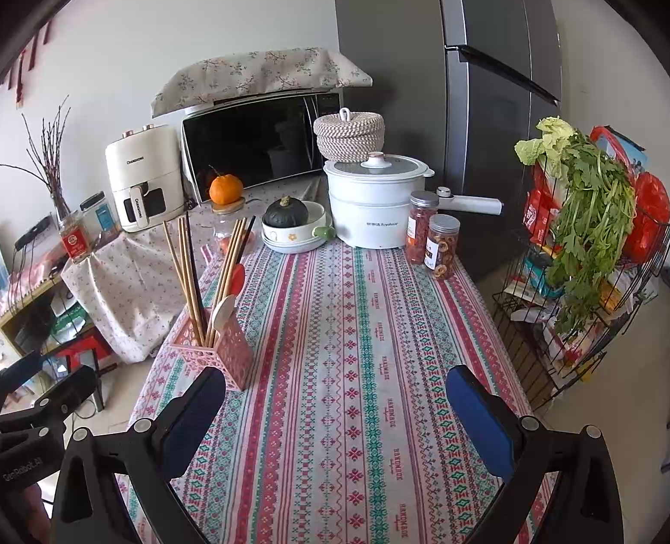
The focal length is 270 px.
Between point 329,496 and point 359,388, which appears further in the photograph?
point 359,388

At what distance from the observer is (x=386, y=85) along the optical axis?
69.4 cm

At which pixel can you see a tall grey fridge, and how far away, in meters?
[486,119], 0.543 meters

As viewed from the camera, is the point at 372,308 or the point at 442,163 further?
the point at 442,163

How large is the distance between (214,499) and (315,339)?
0.280 m

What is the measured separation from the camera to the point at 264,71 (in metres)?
0.512

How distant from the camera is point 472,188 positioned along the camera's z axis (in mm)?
644

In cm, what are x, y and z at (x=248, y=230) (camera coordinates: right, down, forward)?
(-10.3, -5.1, 30.4)

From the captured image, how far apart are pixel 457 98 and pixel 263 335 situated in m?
0.697

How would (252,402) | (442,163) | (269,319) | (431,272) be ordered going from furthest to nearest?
(442,163) → (431,272) → (269,319) → (252,402)

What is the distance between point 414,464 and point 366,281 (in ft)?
1.123

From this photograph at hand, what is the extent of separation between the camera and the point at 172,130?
58.0cm

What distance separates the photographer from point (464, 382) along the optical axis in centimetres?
8.4

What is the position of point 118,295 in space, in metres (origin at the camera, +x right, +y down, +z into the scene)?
(-0.668, 0.057, 0.616)

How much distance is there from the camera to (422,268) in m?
0.526

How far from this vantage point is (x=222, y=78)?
0.475 meters

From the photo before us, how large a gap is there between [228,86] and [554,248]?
0.780 meters

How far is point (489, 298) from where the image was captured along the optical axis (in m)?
0.846

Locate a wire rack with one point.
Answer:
[563,334]
